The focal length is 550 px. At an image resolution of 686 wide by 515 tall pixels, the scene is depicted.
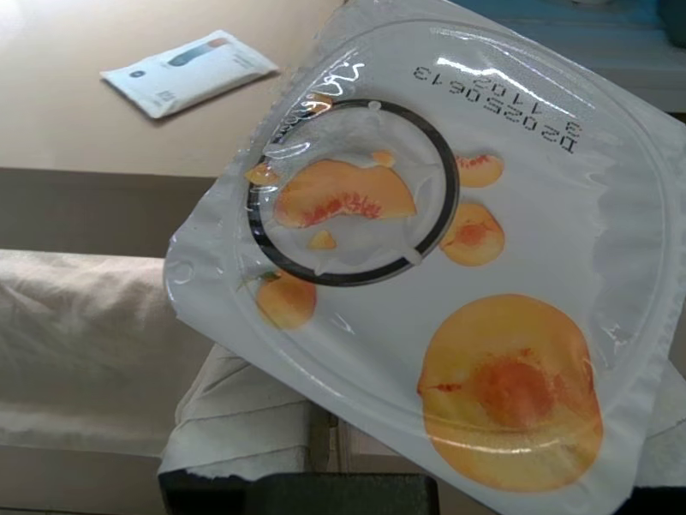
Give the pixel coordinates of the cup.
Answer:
(442, 248)

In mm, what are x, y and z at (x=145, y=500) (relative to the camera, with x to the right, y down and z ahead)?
(-347, 428, 1014)

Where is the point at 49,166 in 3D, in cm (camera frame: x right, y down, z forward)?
(-21.3, -6.6, 41.5)

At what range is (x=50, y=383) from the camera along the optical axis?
2.666 ft

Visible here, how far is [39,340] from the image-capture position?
78.3cm

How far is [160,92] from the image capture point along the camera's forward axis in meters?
0.467

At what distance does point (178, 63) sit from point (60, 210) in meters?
0.164

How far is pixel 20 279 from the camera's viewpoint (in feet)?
2.512

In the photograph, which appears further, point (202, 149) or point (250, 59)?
point (250, 59)

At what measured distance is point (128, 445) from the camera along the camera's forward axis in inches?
31.64

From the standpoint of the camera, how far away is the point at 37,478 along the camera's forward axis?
0.959 metres

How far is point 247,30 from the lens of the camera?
552 mm

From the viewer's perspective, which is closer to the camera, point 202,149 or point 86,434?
point 202,149

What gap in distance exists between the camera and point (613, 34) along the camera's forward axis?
16.95 inches

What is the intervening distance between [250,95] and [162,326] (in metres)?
0.382

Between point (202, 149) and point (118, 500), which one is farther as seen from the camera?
point (118, 500)

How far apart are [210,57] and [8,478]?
33.25 inches

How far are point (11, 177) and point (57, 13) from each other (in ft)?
0.849
